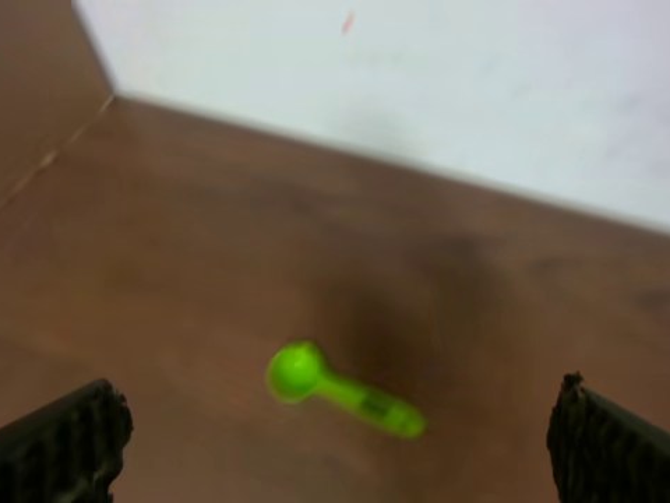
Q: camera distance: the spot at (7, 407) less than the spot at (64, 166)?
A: yes
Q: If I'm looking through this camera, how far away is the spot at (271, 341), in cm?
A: That's 42.9 cm.
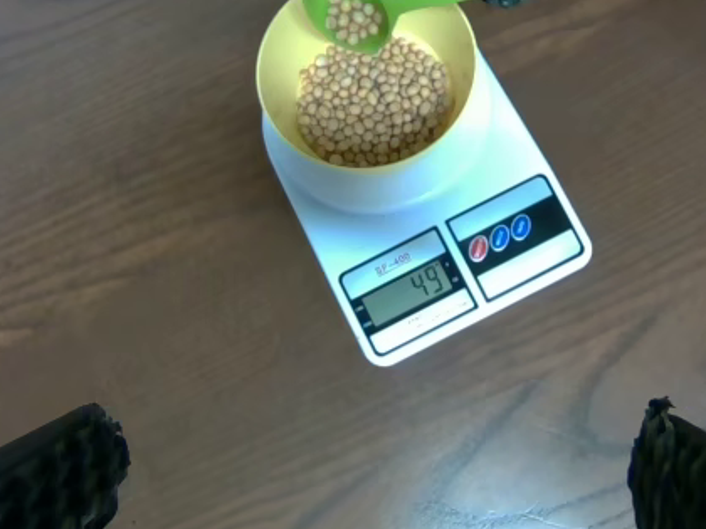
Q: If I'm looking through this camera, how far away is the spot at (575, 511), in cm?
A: That's 30.8 cm.
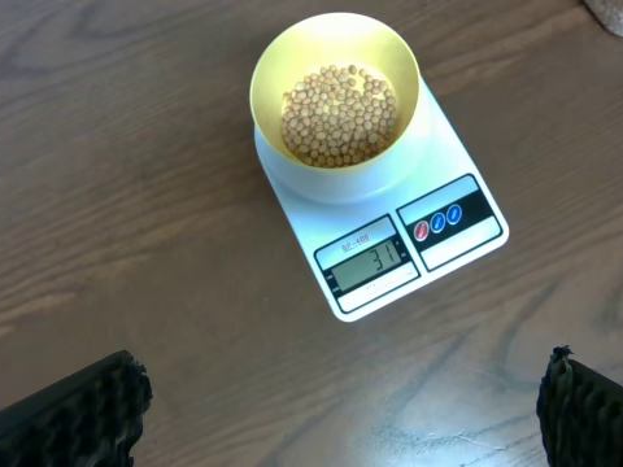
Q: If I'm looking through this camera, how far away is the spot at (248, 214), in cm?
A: That's 37.0 cm.
